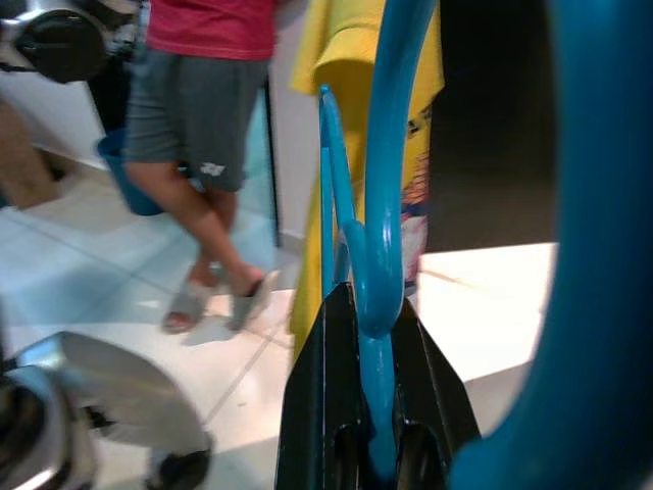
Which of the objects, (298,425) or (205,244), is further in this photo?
(205,244)

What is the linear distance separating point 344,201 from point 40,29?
310mm

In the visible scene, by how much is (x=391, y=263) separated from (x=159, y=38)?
882 millimetres

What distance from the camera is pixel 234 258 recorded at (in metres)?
1.08

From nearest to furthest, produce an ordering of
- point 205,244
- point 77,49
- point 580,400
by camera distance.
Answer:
1. point 580,400
2. point 77,49
3. point 205,244

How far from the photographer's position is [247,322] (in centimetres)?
113.8

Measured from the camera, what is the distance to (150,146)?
905 millimetres

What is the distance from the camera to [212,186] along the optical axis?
38.06 inches

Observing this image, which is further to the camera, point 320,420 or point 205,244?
point 205,244

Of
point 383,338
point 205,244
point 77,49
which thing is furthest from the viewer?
point 205,244

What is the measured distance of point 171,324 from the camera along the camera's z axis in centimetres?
112.0

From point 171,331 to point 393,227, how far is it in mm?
1175

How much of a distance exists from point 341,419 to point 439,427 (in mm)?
15

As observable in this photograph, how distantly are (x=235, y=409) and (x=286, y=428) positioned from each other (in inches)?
39.68

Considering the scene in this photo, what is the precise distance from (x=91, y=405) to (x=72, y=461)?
9.2 cm

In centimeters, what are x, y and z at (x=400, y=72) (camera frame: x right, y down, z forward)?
(1.2, -2.8, 7.0)

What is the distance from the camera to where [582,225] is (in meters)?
0.05

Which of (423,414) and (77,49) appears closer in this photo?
(423,414)

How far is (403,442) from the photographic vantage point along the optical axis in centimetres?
6.2

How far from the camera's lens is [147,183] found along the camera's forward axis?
93.8cm

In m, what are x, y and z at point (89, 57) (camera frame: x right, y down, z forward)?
(-0.173, -0.133, 0.302)

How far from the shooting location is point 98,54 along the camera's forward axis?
0.986 feet

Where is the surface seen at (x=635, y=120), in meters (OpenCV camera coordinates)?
(0.036, -0.014, 0.048)
